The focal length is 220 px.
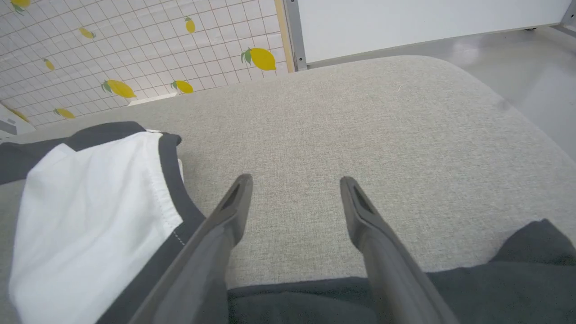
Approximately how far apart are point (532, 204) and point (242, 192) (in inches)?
8.56

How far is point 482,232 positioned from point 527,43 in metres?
1.240

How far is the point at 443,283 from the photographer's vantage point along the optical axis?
13.0 cm

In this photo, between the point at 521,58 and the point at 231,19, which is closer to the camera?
the point at 231,19

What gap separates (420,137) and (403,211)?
89 mm

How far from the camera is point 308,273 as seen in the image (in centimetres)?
15.1

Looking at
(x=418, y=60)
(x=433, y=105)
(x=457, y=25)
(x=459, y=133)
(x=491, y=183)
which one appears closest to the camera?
(x=491, y=183)

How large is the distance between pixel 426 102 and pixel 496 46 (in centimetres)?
103.1

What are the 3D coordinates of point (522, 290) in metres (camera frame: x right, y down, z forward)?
(0.130, 0.072, 0.115)

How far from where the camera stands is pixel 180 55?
0.746m

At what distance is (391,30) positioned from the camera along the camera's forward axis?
33.18 inches

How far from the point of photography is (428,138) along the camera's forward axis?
21.7 cm

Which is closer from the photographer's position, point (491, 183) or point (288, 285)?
point (288, 285)

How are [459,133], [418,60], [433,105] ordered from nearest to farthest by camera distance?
[459,133], [433,105], [418,60]

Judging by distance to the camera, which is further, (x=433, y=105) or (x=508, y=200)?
(x=433, y=105)

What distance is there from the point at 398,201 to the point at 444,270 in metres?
0.054

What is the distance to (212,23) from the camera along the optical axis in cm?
67.4

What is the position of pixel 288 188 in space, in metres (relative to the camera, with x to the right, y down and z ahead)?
(0.001, 0.025, 0.198)

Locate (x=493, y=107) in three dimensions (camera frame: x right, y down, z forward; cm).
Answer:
(22.7, -5.9, 23.8)

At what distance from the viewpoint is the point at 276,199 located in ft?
0.631

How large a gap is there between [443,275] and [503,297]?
0.098 feet

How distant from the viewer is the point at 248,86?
33.6 centimetres

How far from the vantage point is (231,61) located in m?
0.762
